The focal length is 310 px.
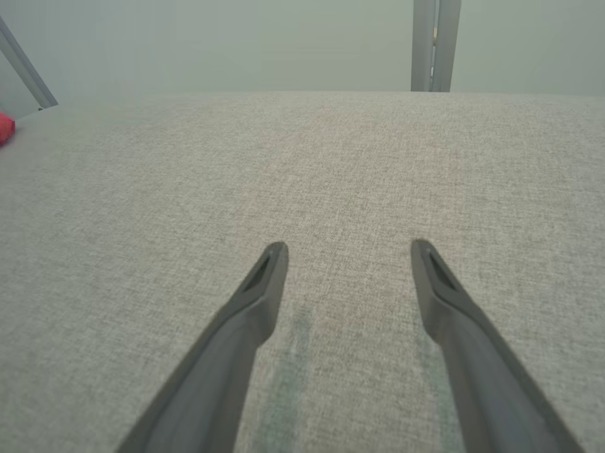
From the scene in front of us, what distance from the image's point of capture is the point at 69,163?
0.908 feet

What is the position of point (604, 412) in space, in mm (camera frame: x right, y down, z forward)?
(91, 57, 81)

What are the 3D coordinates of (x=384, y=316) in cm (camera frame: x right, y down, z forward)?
(3.2, 3.5, 11.8)

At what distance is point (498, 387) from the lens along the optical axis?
0.058 m

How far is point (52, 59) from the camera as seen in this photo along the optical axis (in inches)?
32.56

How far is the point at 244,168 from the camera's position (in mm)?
214

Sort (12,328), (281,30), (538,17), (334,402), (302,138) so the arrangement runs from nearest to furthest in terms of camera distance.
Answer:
(334,402) < (12,328) < (302,138) < (538,17) < (281,30)

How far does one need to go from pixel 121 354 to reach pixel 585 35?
678mm

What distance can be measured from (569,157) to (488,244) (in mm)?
95

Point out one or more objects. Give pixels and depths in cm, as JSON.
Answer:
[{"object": "upright metal post", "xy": [426, 44], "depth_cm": 51.4}]

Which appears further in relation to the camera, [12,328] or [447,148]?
[447,148]

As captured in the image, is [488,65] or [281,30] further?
[281,30]

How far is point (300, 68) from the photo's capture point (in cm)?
62.4

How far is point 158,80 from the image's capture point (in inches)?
30.22

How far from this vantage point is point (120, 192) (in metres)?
0.222

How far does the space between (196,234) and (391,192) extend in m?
0.108

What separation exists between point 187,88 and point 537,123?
0.743 m

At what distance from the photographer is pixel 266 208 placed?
178mm
